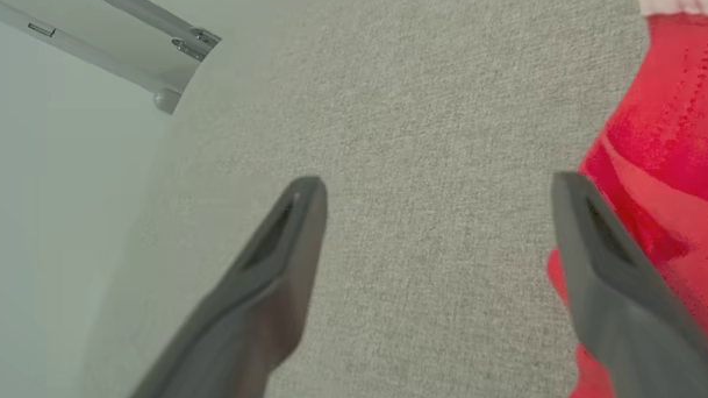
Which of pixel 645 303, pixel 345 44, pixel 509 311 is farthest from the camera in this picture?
pixel 345 44

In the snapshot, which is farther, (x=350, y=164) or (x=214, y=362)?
(x=350, y=164)

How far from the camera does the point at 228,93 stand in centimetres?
47.3

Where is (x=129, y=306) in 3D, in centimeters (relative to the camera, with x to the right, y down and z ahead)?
(-17.3, 8.4, 47.8)

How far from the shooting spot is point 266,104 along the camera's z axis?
1.321 feet

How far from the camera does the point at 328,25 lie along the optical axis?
38.4 cm

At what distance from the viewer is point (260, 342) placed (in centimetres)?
8.3

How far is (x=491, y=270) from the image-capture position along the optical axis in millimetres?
203

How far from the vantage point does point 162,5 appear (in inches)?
37.66

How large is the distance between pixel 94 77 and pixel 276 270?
1023 millimetres

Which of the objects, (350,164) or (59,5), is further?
(59,5)

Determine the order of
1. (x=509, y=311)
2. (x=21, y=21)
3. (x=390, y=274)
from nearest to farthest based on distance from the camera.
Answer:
(x=509, y=311) → (x=390, y=274) → (x=21, y=21)

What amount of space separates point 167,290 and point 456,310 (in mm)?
266

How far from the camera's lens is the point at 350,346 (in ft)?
0.82

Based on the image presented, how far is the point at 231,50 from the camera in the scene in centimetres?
52.0

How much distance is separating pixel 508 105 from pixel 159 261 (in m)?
0.32

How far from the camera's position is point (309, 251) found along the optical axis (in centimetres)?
9.9

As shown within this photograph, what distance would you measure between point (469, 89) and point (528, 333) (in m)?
0.11

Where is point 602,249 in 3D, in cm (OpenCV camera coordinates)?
(3.7, 0.8, 8.3)

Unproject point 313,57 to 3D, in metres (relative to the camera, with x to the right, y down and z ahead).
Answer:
(-0.026, -0.093, 0.376)

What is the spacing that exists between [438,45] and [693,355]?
22.9 centimetres

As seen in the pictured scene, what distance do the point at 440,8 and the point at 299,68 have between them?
131 mm
